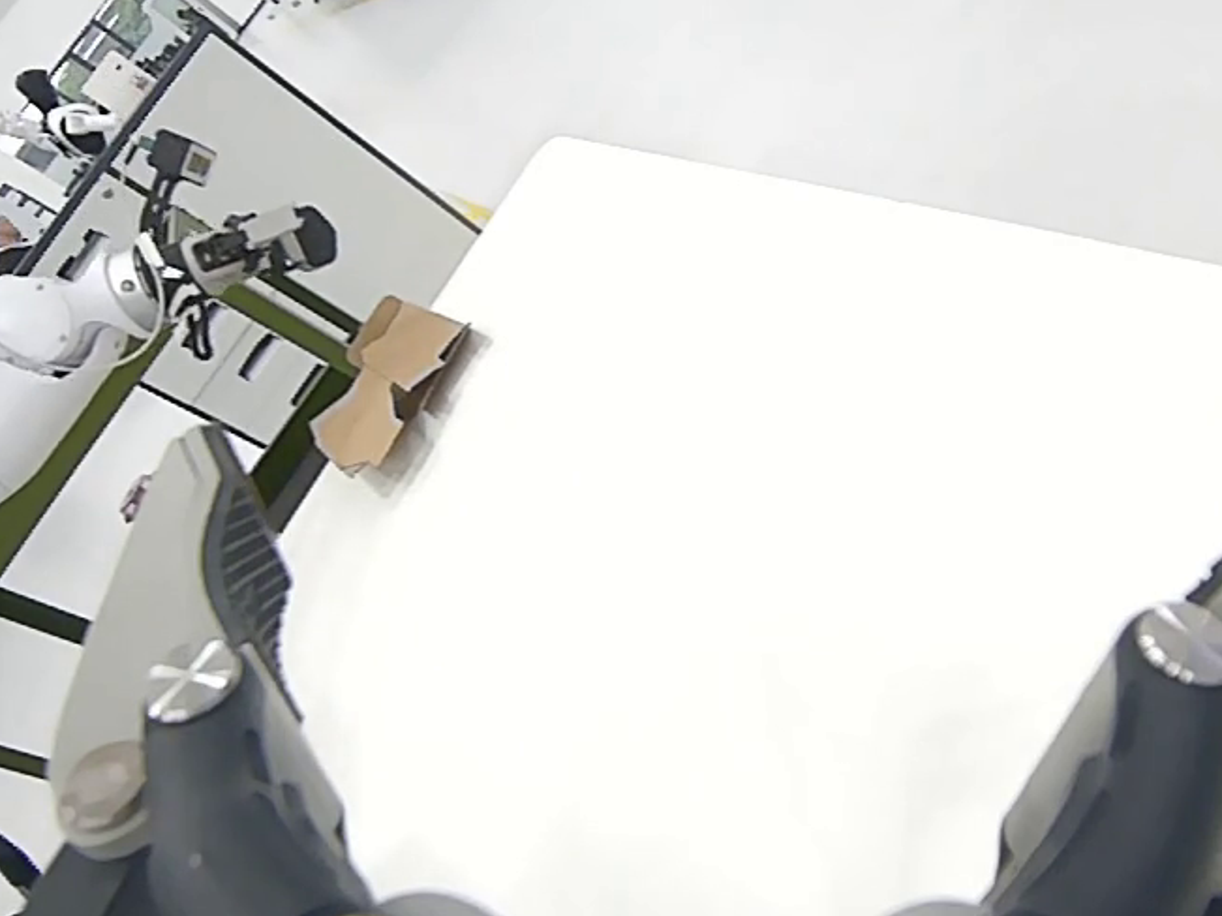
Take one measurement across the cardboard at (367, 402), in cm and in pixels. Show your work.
True size ≈ 14.4 cm
Edge pixels: (331, 460), (426, 311)
Size in pixels = √((426 − 331)² + (460 − 311)²) = 177 px
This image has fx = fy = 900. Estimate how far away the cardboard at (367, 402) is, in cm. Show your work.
Depth = focal length × true size / size in pixels = 900 × 14.4 / 177 = 73.2 cm
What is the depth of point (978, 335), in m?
0.382
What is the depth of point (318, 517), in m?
0.792
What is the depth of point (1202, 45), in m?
1.214
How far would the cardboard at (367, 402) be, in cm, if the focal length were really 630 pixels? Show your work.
Depth = focal length × true size / size in pixels = 630 × 14.4 / 177 = 51.3 cm
